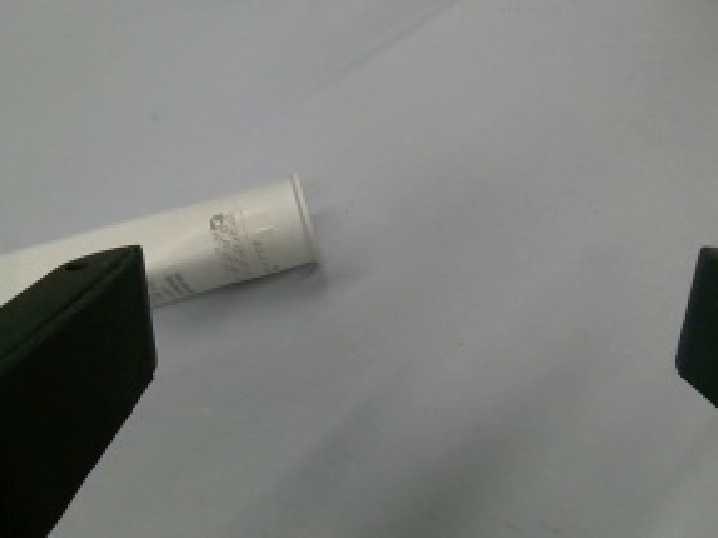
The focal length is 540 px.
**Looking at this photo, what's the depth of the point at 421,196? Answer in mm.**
171

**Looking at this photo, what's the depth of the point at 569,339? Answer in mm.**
146

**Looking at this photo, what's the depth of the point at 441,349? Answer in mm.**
147

